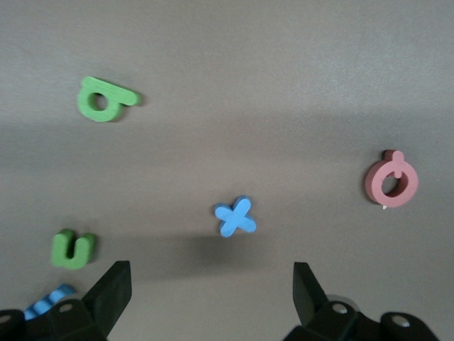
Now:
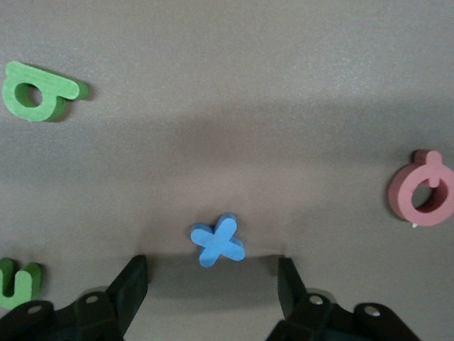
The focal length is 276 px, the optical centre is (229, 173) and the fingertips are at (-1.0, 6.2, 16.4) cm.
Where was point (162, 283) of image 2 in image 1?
[188, 251]
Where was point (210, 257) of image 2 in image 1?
[229, 229]
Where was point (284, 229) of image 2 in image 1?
[285, 208]
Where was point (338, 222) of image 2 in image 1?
[326, 204]
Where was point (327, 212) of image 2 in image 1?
[319, 196]
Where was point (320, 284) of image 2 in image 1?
[312, 253]
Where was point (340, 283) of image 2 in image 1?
[328, 253]
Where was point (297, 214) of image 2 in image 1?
[296, 197]
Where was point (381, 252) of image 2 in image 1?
[359, 228]
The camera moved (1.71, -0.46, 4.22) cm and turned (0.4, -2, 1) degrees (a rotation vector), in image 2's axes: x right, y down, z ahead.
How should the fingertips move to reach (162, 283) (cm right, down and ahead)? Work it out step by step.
Same point in image 1: (188, 251)
Lens distortion: small
With the camera's turn undone = (188, 251) rotated by (-0.4, 2, -1) degrees = (199, 253)
Disparity in x = 199 - 162 = 37 px
Pixels from centre = 199 - 229 = -30 px
Depth = (focal length * move right - pixels from centre * move ahead) / disparity = (276 * 1.71 - (-30) * 4.22) / 37 = (471.96 - (-126.6)) / 37 = 598.56 / 37 = 16.2 cm
Right of the camera = (x - centre x) * depth / focal length = (162 - 229) * 16.2 / 276 = -3.9 cm
Down from the camera = (y - centre y) * depth / focal length = (283 - 173) * 16.2 / 276 = 6.5 cm
Offset = (right, down, depth) - fingertips = (-3.9, 6.5, 16.2) - (-1.0, 6.2, 16.4) = (-2.9, 0.3, -0.2) cm
Would the fingertips close on that exact spot? maybe
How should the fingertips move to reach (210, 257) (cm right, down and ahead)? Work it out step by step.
Same point in image 1: (229, 229)
Lens distortion: small
With the camera's turn undone = (229, 229) rotated by (-0.4, 2, -1) degrees = (240, 231)
Disparity in x = 240 - 210 = 30 px
Pixels from centre = 240 - 229 = 11 px
Depth = (focal length * move right - pixels from centre * move ahead) / disparity = (276 * 1.71 - 11 * 4.22) / 30 = (471.96 - 46.42) / 30 = 425.54 / 30 = 14.2 cm
Right of the camera = (x - centre x) * depth / focal length = (210 - 229) * 14.2 / 276 = -1.0 cm
Down from the camera = (y - centre y) * depth / focal length = (257 - 173) * 14.2 / 276 = 4.3 cm
Offset = (right, down, depth) - fingertips = (-1.0, 4.3, 14.2) - (-1.0, 6.2, 16.4) = (0.0, -1.9, -2.2) cm
Would the fingertips close on that exact spot? no
